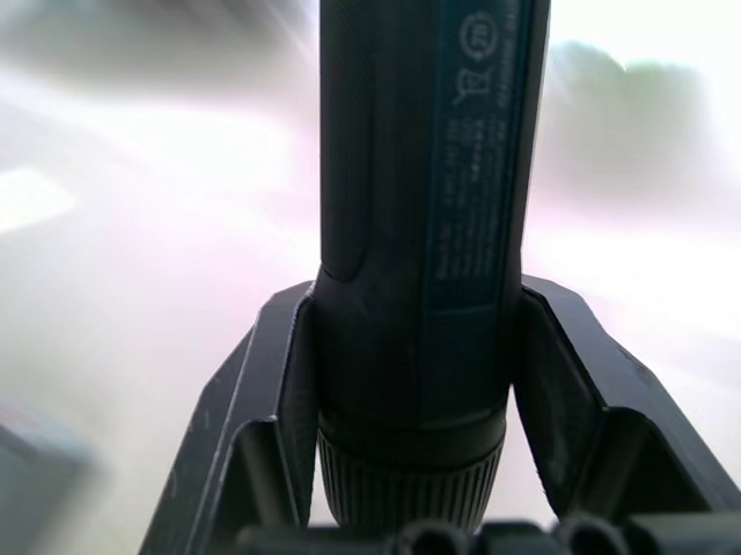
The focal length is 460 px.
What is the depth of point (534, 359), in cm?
7.4
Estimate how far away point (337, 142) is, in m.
0.07
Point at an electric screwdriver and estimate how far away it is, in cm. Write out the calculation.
Location: (408, 457)
Endpoints: (322, 262), (520, 267)
Size in pixels = sqrt((520 - 322)^2 + (267 - 262)^2) = 198 px
Real size: about 3.2 cm
Depth = focal length * real size / size in pixels = 460 * 3.2 / 198 = 7.4 cm
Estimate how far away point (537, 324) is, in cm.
7.2
